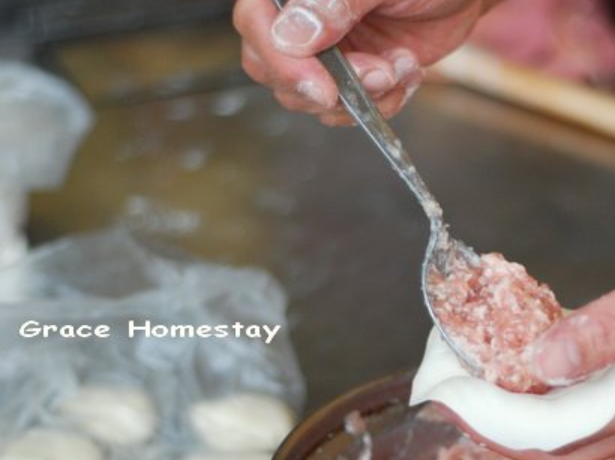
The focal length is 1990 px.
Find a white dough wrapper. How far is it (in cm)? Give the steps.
Pixel: (518, 408)
Edge pixels: (413, 385), (614, 415)
Size in pixels = √((614 − 413)² + (415 − 385)²) = 203 px
Real size ≈ 7.9 cm
Distance from the camera = focal length × real size / size in pixels = 1990 × 7.9 / 203 = 77.4 cm
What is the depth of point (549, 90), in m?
1.268
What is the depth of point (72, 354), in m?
1.009
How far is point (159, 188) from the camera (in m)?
1.187
